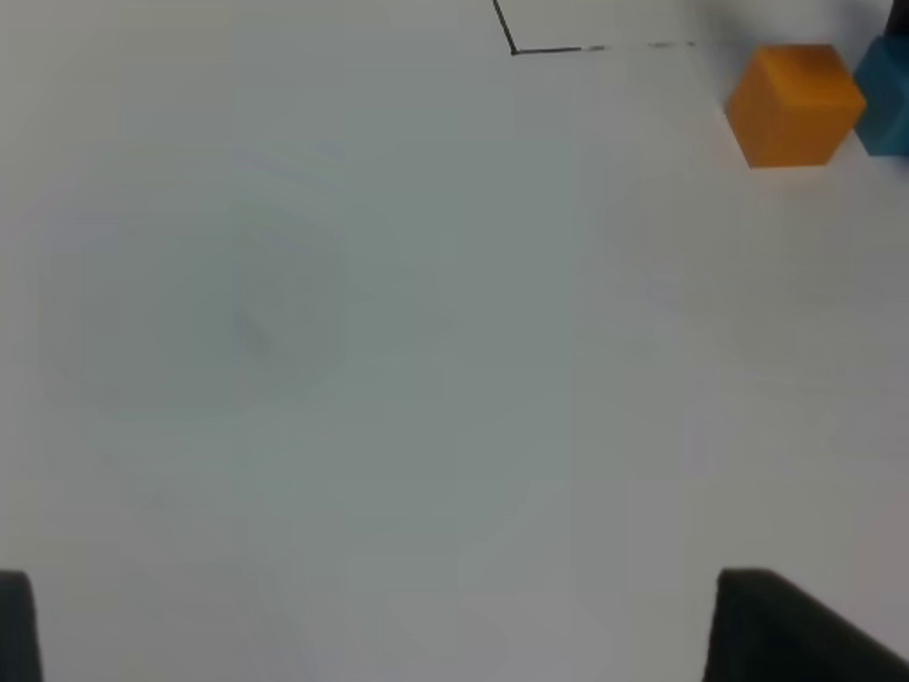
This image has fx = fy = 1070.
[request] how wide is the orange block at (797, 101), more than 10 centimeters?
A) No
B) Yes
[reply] A) No
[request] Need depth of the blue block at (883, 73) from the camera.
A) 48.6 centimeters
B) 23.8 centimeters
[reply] A) 48.6 centimeters
